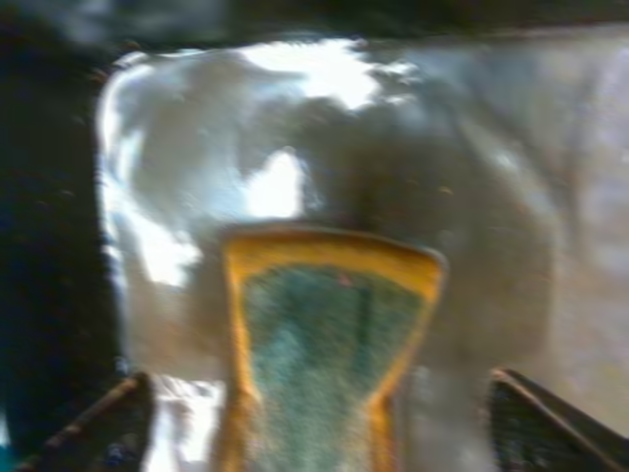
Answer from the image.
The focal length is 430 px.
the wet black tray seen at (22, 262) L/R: Left.
